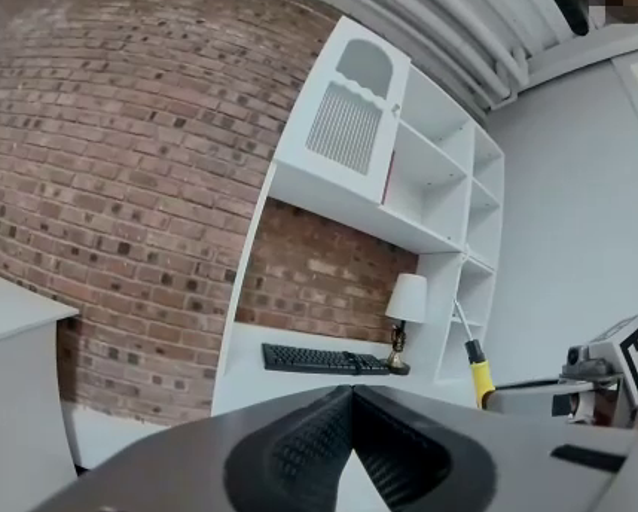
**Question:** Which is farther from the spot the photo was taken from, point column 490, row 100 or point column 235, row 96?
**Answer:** Point column 490, row 100

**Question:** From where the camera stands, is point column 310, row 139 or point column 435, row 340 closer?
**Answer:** Point column 310, row 139

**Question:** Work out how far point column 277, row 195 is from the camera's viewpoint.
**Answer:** Approximately 73.3 cm

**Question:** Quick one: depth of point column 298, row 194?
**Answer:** Approximately 67.6 cm

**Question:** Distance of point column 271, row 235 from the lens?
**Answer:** Approximately 81.3 cm

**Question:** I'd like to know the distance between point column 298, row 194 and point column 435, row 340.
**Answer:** Approximately 70.2 cm

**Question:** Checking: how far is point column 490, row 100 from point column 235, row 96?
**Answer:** Approximately 158.6 cm

